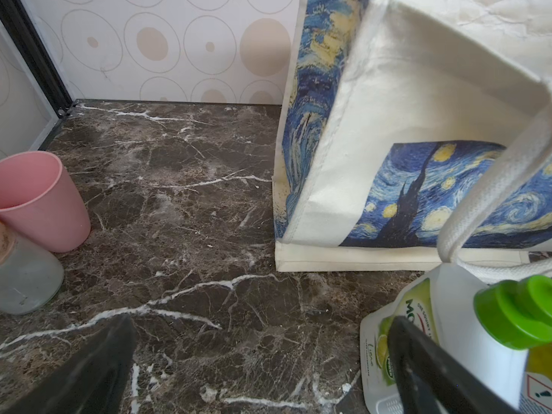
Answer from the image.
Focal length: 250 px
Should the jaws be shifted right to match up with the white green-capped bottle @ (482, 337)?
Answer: yes
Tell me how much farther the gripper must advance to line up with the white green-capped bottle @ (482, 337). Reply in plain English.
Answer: The fingertips would draw even with the white green-capped bottle @ (482, 337) after a forward move of 2.9 centimeters.
